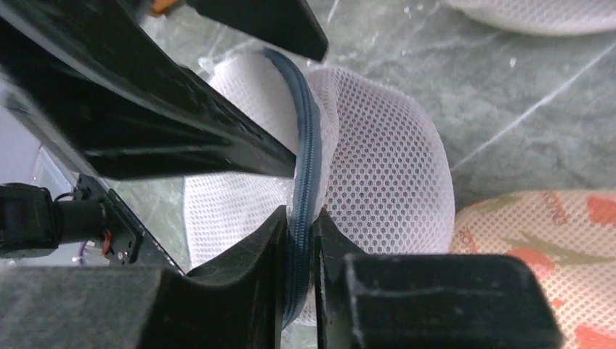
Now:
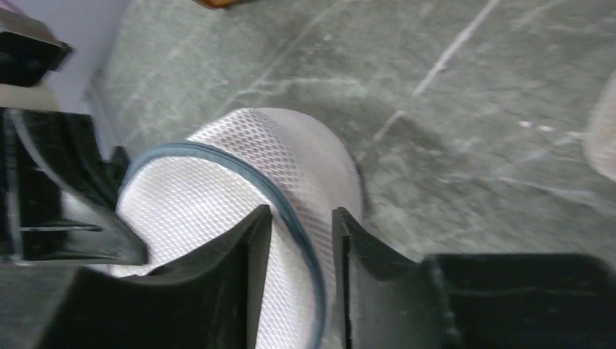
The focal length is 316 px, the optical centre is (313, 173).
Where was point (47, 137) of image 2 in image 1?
moved
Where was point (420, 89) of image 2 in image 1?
[331, 15]
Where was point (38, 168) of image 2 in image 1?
moved
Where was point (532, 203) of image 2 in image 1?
[427, 60]
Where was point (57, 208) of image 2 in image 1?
moved
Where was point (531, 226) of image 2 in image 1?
[431, 76]
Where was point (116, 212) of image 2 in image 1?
moved
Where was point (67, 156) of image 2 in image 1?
moved
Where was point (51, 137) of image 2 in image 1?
moved
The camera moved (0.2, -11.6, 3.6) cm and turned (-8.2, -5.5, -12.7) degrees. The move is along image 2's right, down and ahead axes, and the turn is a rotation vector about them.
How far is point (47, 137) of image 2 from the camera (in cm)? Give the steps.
Same point in image 1: it moved, so can't triangulate
Estimated depth ≈ 20.5 cm
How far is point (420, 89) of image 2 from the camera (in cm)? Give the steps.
Same point in image 1: (331, 15)
Lens distortion: small
Corrected for the turn = (331, 15) rotated by (8.2, 5.5, 12.7) degrees = (408, -37)
Shift in y = -37 - 89 = -126 px
Pixels from centre = -37 - 173 = -210 px
Depth = (focal length * move down - pixels from centre * move ahead) / shift = (316 * (-11.6) - (-210) * 3.6) / (-126) = (-3665.6 - (-756)) / (-126) = -2909.6 / (-126) = 23.1 cm
